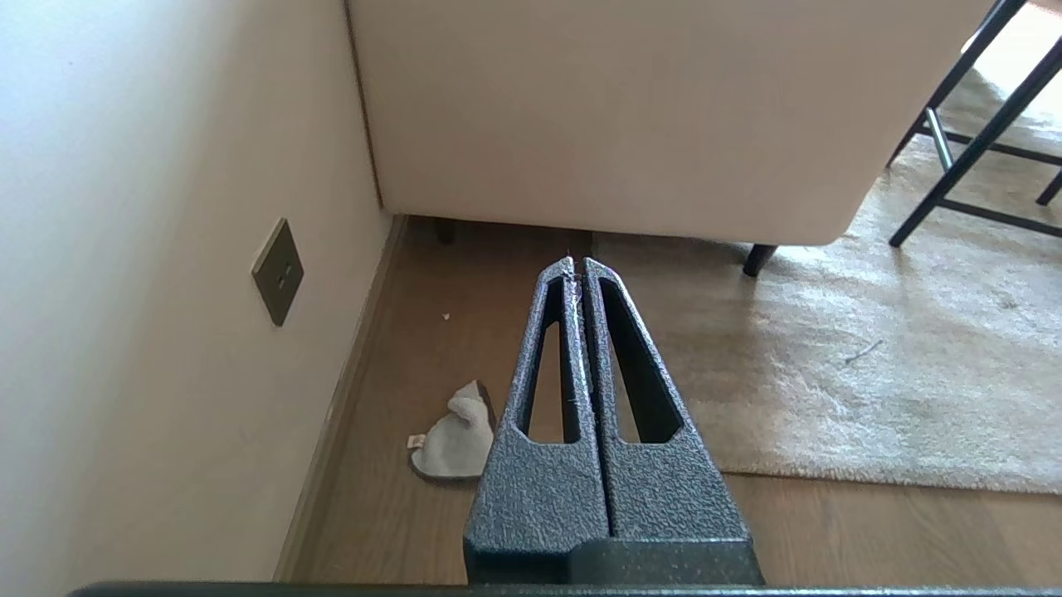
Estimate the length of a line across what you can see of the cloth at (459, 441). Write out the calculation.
True size ≈ 13.9 cm
Endpoints: (423, 477), (491, 410)
Apparent size = √((491 - 423)² + (477 - 410)²) = 95 px
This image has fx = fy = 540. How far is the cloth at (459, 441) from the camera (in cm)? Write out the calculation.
Depth = focal length × true size / apparent size = 540 × 13.9 / 95 = 79.0 cm
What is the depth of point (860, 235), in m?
1.245
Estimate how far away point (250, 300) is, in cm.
51.0
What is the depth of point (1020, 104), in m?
0.999
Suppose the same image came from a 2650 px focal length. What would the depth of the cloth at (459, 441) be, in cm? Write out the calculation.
Depth = focal length × true size / apparent size = 2650 × 13.9 / 95 = 387.7 cm
